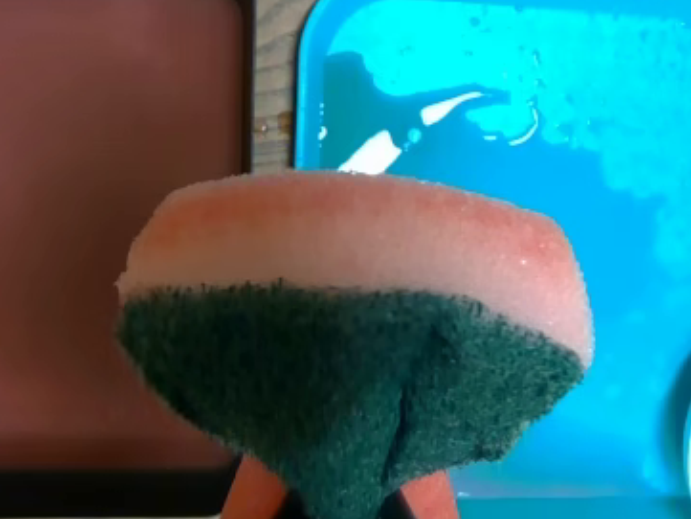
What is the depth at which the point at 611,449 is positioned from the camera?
1.200 ft

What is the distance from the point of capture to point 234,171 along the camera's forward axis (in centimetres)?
32.1

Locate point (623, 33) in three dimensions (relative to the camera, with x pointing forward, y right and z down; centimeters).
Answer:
(32.7, 14.4, -11.7)

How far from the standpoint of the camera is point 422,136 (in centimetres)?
32.7

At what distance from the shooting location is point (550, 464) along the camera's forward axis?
36.4 centimetres

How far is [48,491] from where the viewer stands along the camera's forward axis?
1.086 ft

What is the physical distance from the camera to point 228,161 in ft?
1.049

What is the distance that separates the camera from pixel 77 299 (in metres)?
0.323

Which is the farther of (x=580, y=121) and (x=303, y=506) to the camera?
(x=580, y=121)

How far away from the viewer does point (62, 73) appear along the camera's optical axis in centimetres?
30.6

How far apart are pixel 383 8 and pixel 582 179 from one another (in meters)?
0.138

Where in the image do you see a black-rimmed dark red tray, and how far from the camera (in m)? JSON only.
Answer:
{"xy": [52, 228], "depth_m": 0.317}

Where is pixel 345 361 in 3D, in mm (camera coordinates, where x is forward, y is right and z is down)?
(65, 0, 11)

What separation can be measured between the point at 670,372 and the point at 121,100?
33.8 centimetres

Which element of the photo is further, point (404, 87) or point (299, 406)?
point (404, 87)

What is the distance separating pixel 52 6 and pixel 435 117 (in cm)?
19.4

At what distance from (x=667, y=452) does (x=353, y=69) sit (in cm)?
28.9
